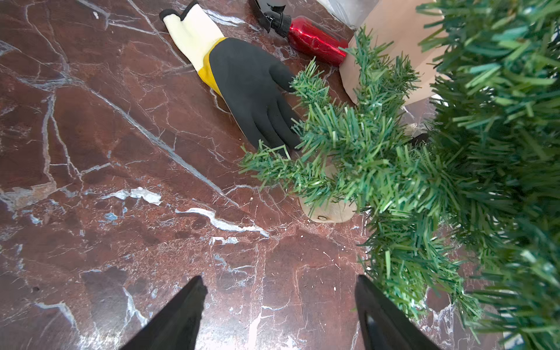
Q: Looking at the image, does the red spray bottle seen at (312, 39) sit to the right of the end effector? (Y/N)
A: Y
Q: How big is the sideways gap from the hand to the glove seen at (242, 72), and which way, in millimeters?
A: The lateral move that lines the hand up with the glove seen at (242, 72) is 51 mm to the left.
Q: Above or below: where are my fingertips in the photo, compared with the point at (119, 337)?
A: The fingertips appear above the point at (119, 337) in the photo.
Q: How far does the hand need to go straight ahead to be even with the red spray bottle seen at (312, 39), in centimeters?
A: In the gripper's forward direction, the gap from the tips to the red spray bottle seen at (312, 39) measures 35.1 cm.
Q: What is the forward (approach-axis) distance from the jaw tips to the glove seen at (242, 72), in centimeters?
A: Along where the gripper points, the separation between its tips and the glove seen at (242, 72) is 24.7 cm.
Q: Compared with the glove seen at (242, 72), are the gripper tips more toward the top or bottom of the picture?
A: The gripper tips are nearer the bottom of the picture than the glove seen at (242, 72).
